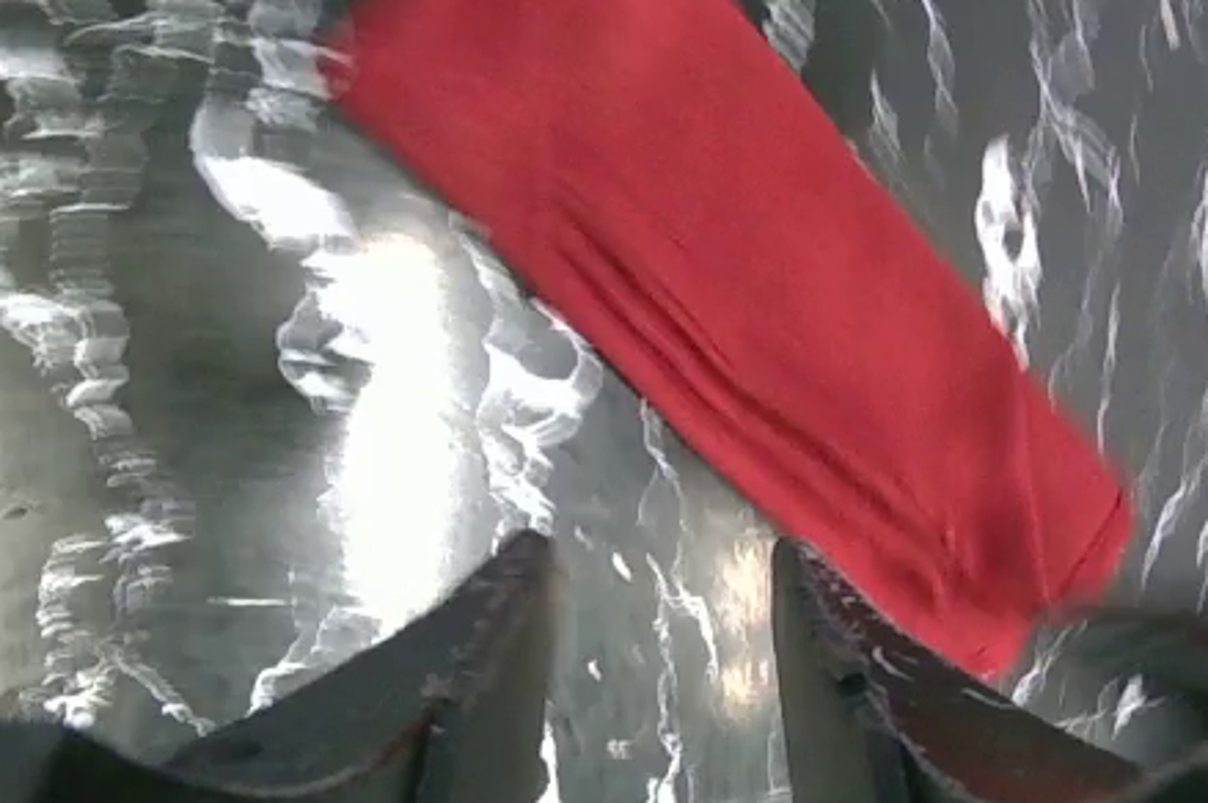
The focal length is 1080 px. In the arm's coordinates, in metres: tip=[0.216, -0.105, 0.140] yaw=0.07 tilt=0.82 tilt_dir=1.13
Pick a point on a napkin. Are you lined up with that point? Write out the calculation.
Napkin: pixel (708, 273)
Spot straight below the gripper: (427, 414)
Gap right in the picture ≈ 0.069 m
Gap up in the picture ≈ 0.034 m
Picture right, in the arm's axes = (cos(yaw), sin(yaw)) = (cos(0.07), sin(0.07)) = (0.998, 0.070)
Picture up, in the arm's axes = (-sin(yaw), cos(yaw)) = (-0.070, 0.998)
Move = gap right * picture right + gap up * picture up = 0.069 * (0.998, 0.070) + 0.034 * (-0.070, 0.998) = (0.066, 0.039) m
New position = tip + move = (0.216, -0.105) + (0.066, 0.039) = (0.282, -0.066) m
Distance to move = sqrt(0.066^2 + 0.039^2) = 0.077 m
Lined up (within 0.02 m)? 0.077 >= 0.02, so no
